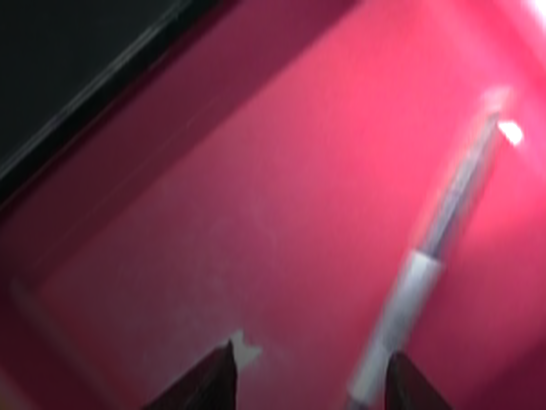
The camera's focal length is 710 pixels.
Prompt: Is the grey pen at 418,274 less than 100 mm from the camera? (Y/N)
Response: N

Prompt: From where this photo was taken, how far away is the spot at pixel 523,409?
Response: 186 mm

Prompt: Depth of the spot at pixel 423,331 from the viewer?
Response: 210 mm

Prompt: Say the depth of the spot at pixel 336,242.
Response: 212 mm

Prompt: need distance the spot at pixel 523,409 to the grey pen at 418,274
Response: 48 mm

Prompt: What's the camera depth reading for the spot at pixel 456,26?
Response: 200 mm

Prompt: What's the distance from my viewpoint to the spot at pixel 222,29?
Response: 209 mm

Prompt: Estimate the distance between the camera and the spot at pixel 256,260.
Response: 215 mm

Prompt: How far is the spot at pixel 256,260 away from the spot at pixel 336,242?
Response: 25 mm

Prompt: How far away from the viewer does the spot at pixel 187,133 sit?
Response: 214 mm

